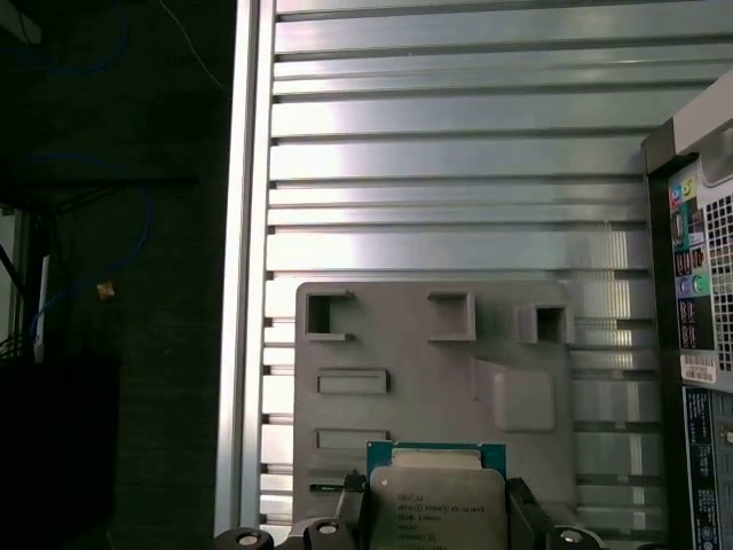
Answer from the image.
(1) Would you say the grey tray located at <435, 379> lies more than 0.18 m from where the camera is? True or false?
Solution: true
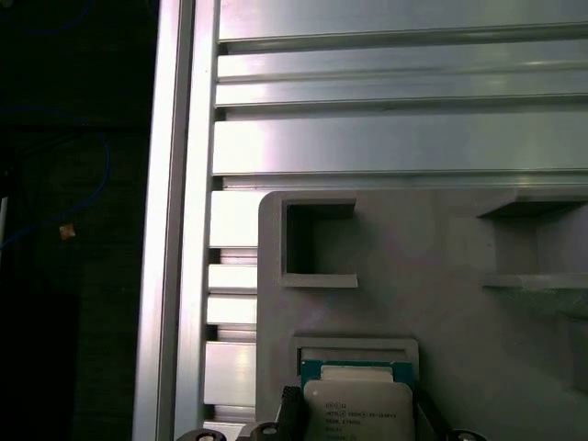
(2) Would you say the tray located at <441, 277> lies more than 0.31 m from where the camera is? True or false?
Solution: false
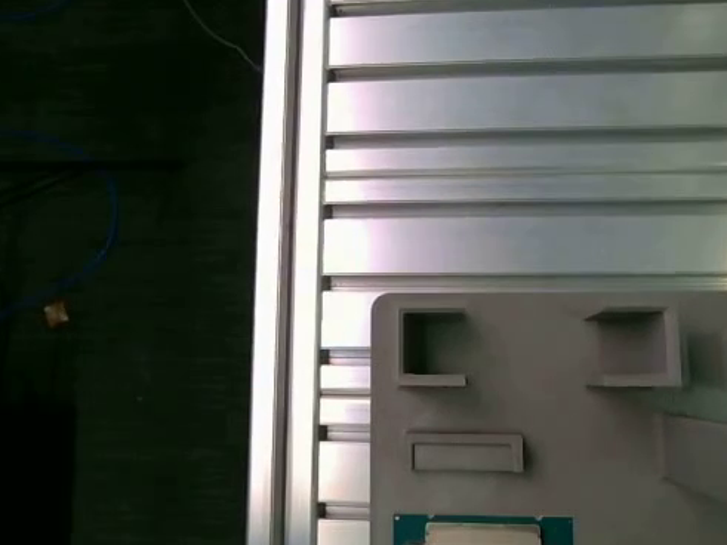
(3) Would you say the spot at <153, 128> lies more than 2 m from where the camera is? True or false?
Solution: false
